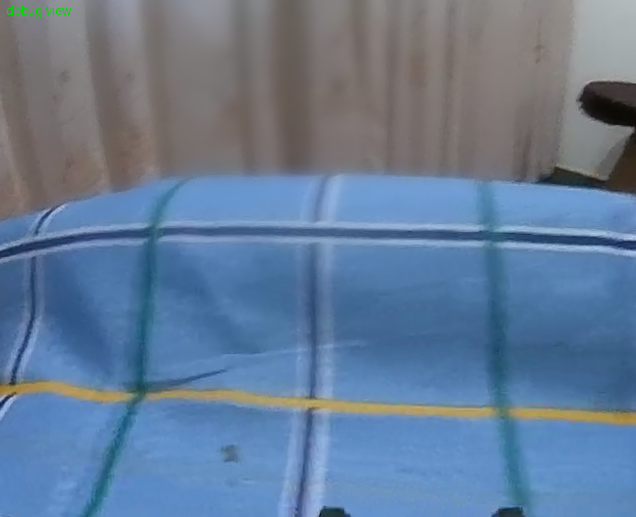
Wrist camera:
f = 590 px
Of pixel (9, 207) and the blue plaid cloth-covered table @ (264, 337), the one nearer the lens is the blue plaid cloth-covered table @ (264, 337).
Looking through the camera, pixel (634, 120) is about 164.1 cm away.
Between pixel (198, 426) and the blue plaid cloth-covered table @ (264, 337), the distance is 5.0 cm.
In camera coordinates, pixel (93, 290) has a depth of 27.6 cm.
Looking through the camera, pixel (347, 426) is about 22.2 cm away.
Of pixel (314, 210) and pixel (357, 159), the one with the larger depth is pixel (357, 159).
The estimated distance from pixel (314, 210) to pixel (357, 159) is 109.3 cm.
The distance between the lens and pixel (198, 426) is 22.8 cm.
